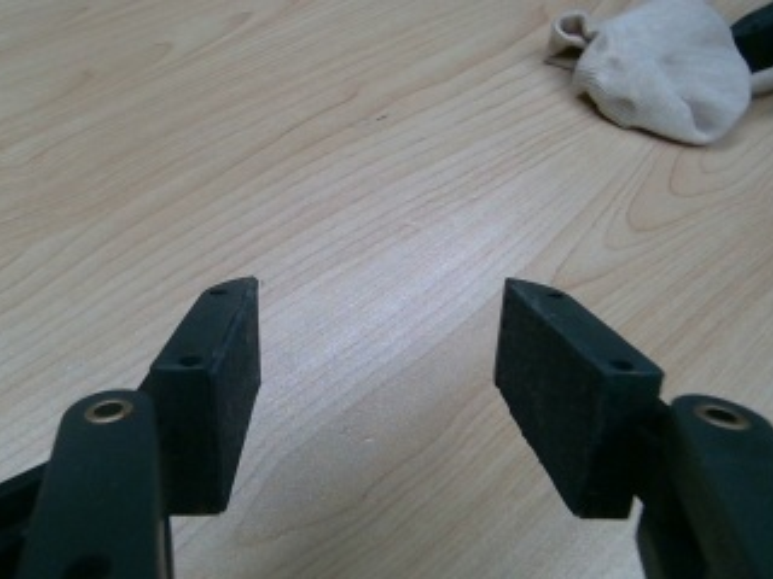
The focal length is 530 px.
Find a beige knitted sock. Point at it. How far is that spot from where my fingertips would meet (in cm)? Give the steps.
Where the fingertips would meet: at (373, 324), depth: about 11.4 cm
Beige knitted sock: at (660, 71), depth: about 23.2 cm
Forward = object depth - fingertip depth = 23.2 - 11.4 = 11.8 cm
Right of the fingertips: about 13.9 cm
Down from the fingertips: about -10.5 cm
Straight-line distance = sqrt(forward^2 + right^2 + down^2) = sqrt(11.8^2 + 13.9^2 + (-10.5)^2) = 21.0 cm
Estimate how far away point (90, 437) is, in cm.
6.3
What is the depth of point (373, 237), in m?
0.195
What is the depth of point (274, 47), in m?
0.268
